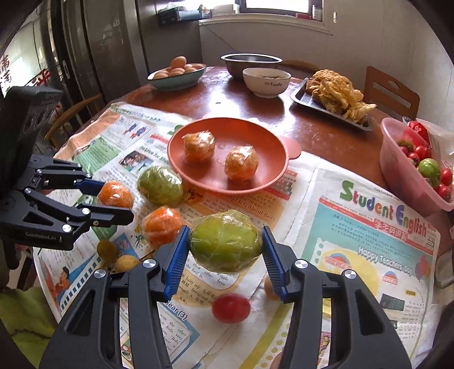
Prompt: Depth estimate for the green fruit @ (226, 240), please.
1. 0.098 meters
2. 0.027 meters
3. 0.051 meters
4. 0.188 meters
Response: 1

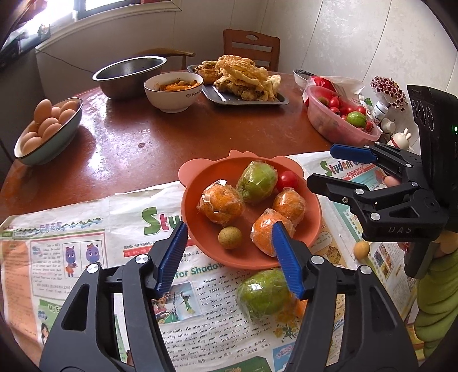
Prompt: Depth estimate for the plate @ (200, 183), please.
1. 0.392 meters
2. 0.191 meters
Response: 2

